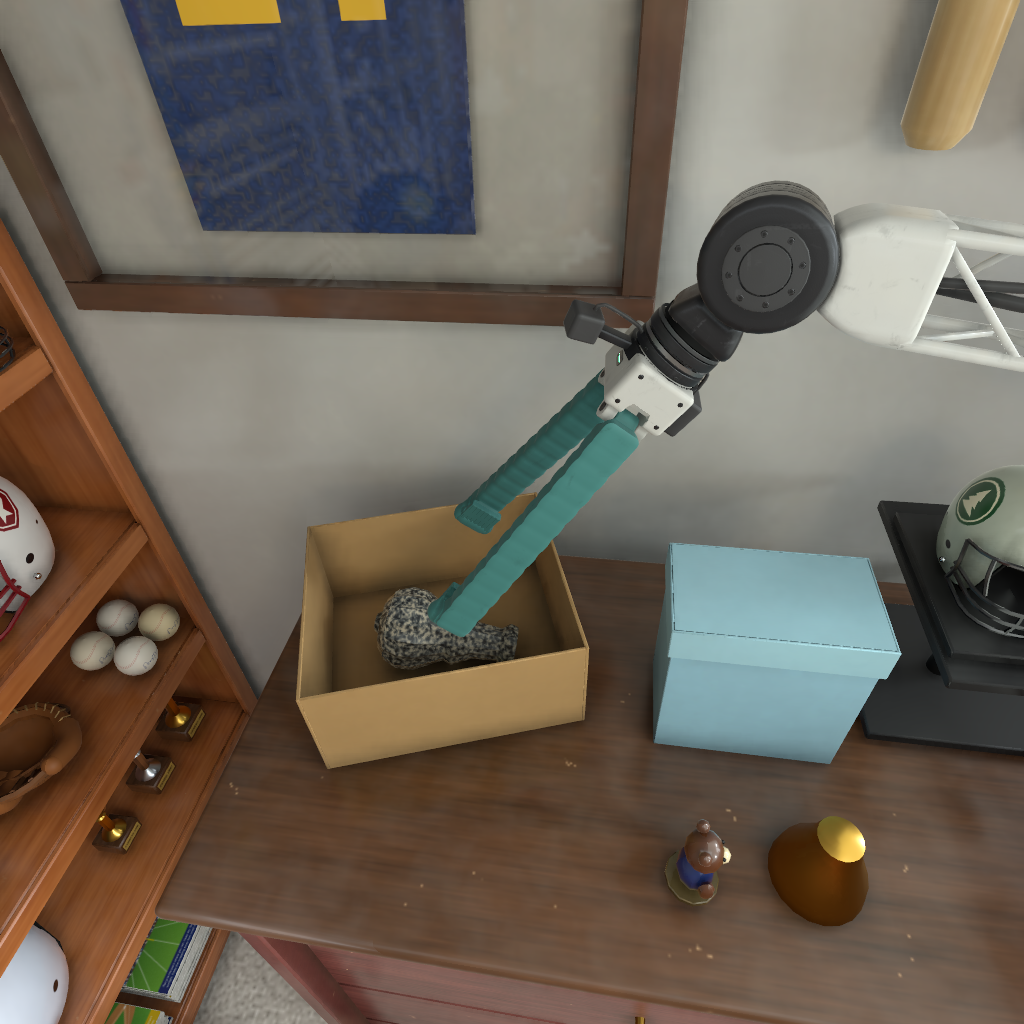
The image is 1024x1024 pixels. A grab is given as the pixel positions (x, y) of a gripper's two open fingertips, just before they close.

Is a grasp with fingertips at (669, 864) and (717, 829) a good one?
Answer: Yes

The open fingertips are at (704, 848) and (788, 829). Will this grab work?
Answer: No

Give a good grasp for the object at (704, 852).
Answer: [[672, 838], [737, 874]]

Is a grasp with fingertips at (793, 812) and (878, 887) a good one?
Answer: Yes

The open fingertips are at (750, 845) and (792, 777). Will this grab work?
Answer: No

